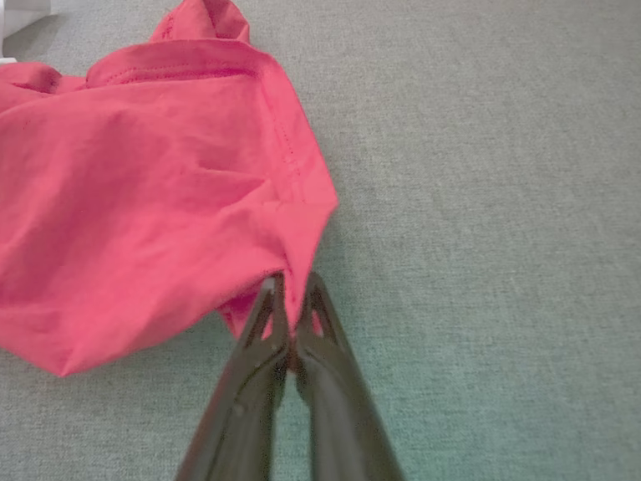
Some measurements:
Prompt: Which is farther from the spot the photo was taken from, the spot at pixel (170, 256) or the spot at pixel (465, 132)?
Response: The spot at pixel (465, 132).

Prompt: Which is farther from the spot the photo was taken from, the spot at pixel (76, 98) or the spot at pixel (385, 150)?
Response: The spot at pixel (385, 150).

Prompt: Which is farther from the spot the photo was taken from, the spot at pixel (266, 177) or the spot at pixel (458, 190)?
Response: The spot at pixel (458, 190).

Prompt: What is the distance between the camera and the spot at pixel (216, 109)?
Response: Around 189 millimeters.

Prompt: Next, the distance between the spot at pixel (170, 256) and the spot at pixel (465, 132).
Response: Around 160 millimeters.

